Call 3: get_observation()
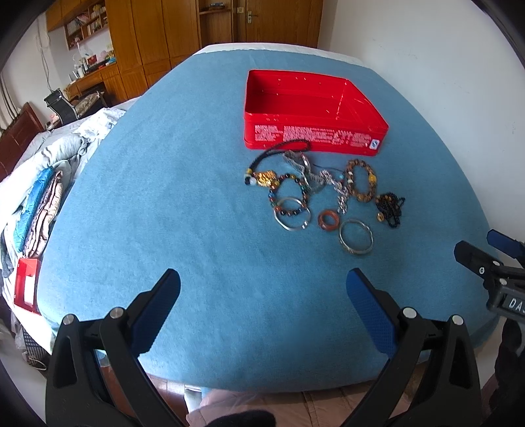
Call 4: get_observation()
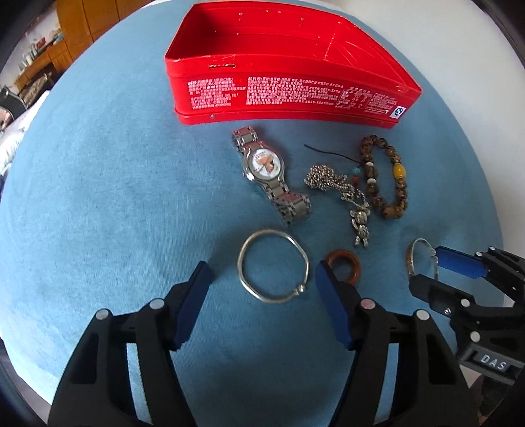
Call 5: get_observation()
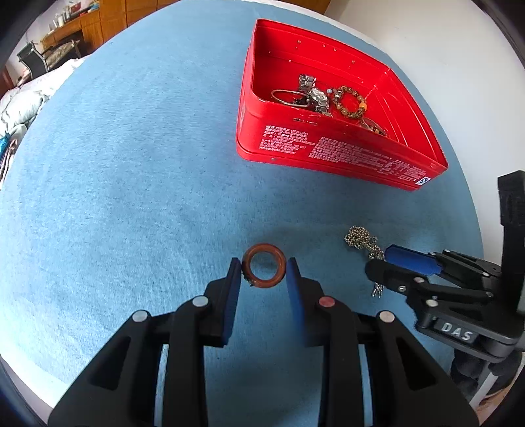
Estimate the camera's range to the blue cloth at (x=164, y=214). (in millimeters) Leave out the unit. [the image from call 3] 244
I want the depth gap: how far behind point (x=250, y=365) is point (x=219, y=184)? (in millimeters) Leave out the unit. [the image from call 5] 42
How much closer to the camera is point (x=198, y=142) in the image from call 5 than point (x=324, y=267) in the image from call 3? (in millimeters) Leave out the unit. 48
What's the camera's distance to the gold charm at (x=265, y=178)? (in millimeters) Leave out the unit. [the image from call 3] 277
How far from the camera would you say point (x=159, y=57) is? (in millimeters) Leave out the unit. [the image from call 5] 206
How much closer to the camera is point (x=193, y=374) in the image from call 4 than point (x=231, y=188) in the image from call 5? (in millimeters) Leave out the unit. 65
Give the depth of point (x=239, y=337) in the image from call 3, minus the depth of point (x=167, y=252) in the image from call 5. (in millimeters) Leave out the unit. 43
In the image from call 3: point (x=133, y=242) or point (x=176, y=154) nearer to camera point (x=133, y=242)
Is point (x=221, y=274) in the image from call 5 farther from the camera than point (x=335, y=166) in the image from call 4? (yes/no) no
